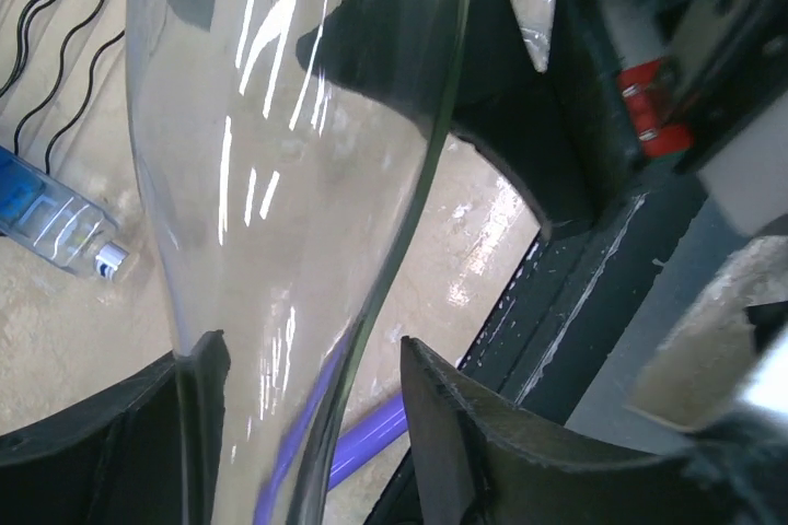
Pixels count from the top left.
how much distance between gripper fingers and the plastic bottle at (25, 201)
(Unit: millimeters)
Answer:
349 mm.
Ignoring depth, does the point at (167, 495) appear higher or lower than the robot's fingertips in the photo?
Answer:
Lower.
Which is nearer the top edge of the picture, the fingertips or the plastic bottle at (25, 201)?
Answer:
The plastic bottle at (25, 201).
